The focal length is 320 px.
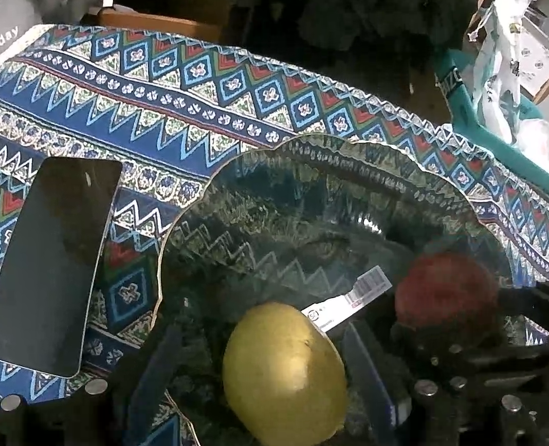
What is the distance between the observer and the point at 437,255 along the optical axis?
178mm

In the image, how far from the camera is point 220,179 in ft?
0.635

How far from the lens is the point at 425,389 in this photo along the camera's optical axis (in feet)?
0.225

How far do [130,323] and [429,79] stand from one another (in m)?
0.644

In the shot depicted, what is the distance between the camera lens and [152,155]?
0.234m

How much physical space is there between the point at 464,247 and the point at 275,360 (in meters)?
0.175

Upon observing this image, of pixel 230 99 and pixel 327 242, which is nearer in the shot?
pixel 327 242

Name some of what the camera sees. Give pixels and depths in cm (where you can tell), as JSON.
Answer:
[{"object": "label", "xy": [346, 303], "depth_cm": 20.9}, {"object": "glass bowl", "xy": [441, 183]}, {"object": "table", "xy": [160, 101], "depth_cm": 25.2}, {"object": "phone", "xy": [51, 266], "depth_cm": 16.6}, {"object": "patterned counter", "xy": [211, 101], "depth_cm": 26.5}, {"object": "yellow lemon", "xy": [285, 383], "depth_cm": 12.0}]

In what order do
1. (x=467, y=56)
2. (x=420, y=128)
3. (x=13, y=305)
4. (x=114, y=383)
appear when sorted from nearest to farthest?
1. (x=114, y=383)
2. (x=13, y=305)
3. (x=420, y=128)
4. (x=467, y=56)

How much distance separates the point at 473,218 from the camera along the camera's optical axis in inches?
8.27

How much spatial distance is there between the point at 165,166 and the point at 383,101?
23.0 centimetres

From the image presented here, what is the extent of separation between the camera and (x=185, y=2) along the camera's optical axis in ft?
1.933

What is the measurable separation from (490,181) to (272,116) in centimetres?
23.4

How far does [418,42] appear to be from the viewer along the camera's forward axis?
0.472m

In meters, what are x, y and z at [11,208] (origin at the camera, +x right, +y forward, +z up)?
(-0.198, 0.177, 0.015)

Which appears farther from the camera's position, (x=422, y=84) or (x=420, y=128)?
(x=422, y=84)

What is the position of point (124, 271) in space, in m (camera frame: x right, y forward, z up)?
(-0.098, 0.188, -0.031)

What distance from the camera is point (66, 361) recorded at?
140 millimetres
